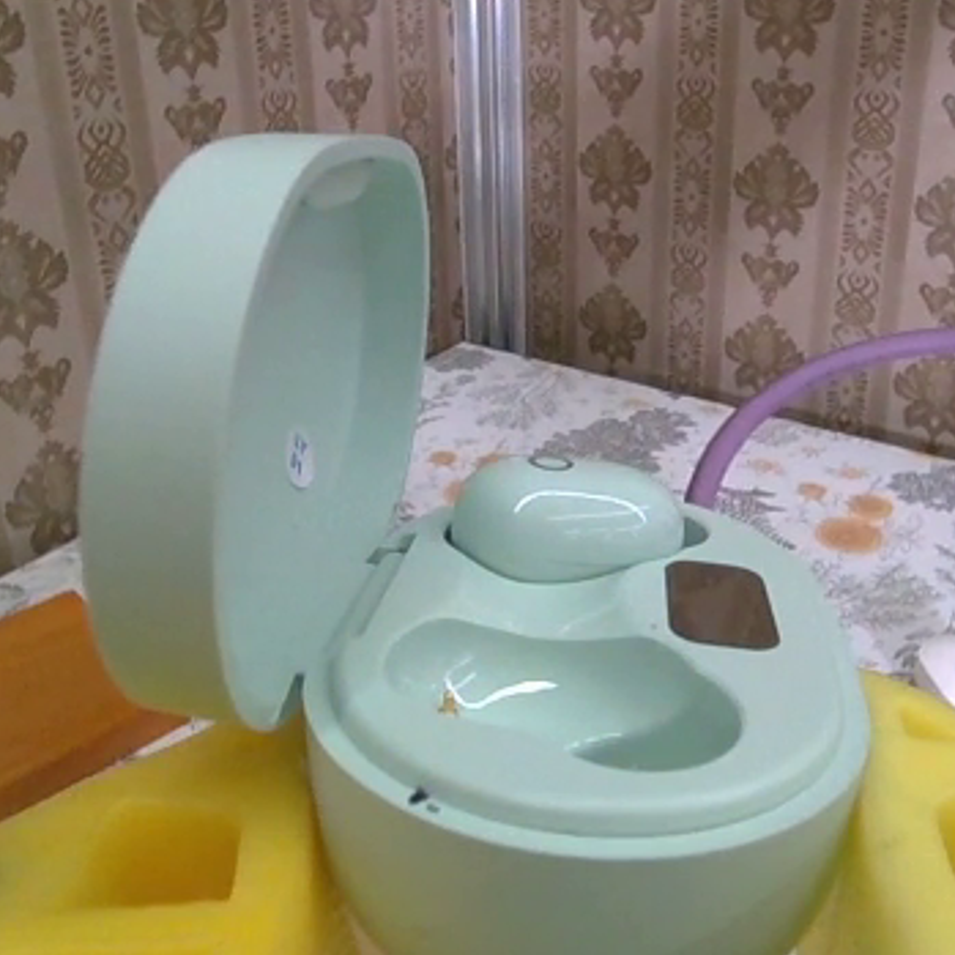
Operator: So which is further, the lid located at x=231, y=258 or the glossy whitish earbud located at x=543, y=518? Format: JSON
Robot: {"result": "glossy whitish earbud"}
